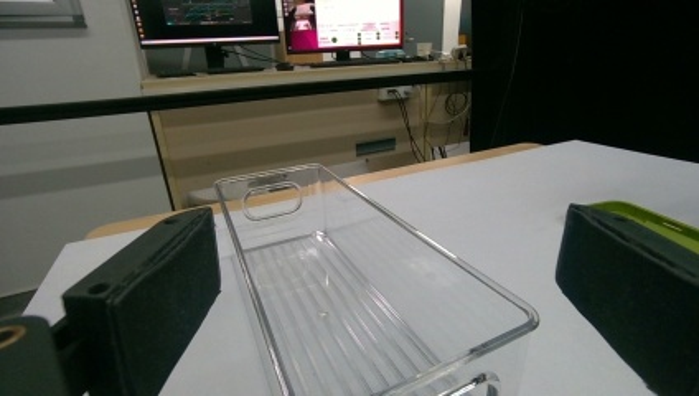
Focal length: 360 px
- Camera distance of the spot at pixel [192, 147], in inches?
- 54 in.
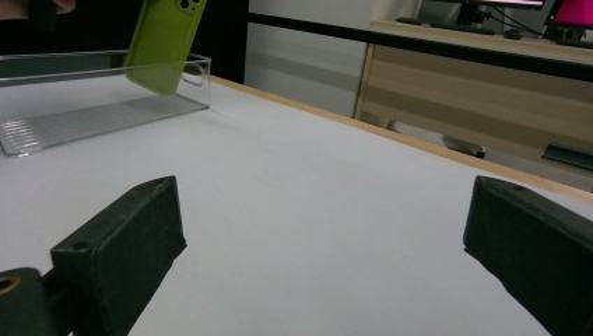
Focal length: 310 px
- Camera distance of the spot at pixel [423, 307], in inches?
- 8 in.
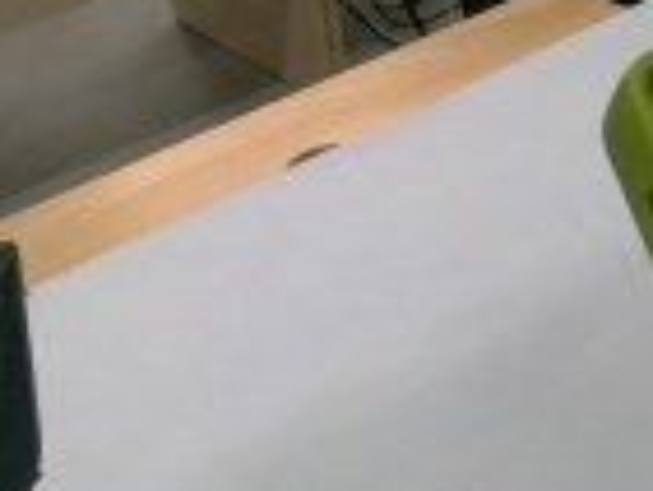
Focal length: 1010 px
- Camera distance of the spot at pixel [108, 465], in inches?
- 13 in.
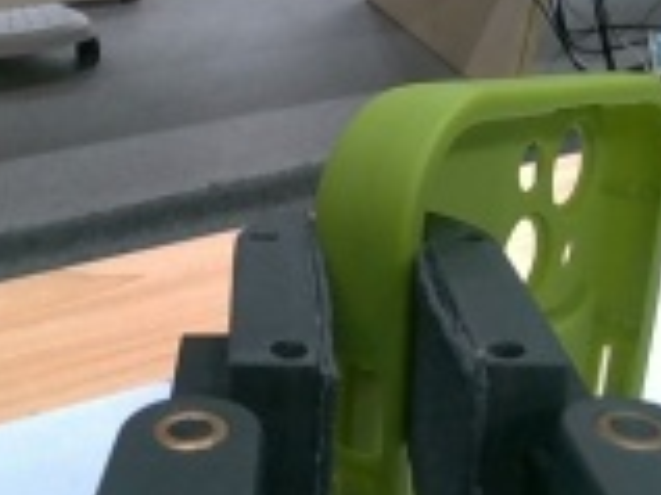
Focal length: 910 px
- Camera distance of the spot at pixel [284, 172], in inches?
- 62 in.
